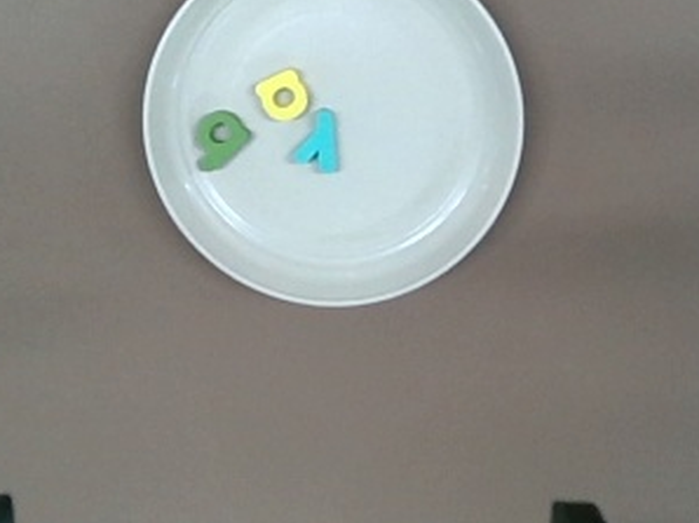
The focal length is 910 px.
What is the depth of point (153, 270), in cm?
52.5
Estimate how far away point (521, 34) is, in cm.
48.3
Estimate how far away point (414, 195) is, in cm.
50.3
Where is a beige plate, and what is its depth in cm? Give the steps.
Location: (392, 48)
Edge pixels: (144, 120), (524, 120)
Apparent span = 524 − 144 = 380 px
Physical span ≈ 19.8 cm
Depth = focal length × physical span / apparent span = 910 × 19.8 / 380 = 47.4 cm
